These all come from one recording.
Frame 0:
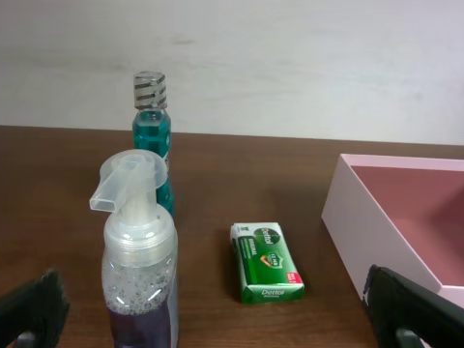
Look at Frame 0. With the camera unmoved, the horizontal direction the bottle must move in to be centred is right.
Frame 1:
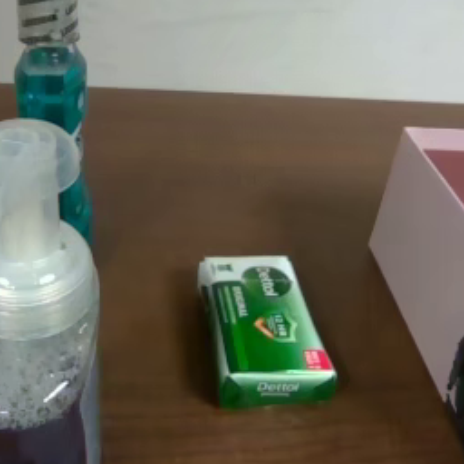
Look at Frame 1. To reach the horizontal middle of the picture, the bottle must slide right.
